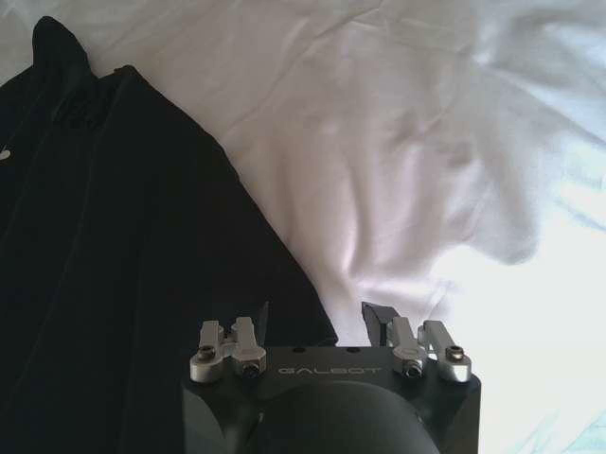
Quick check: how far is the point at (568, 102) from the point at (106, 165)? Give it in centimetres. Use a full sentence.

Going straight from the point at (568, 102) to the point at (106, 165) covers 37.7 cm.

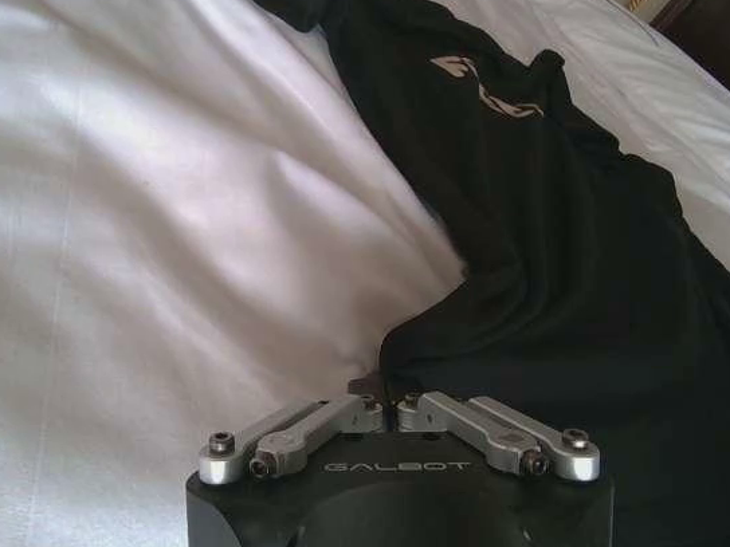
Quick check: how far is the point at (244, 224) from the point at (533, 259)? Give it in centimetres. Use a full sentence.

Going straight from the point at (244, 224) to the point at (533, 259) covers 17.1 cm.

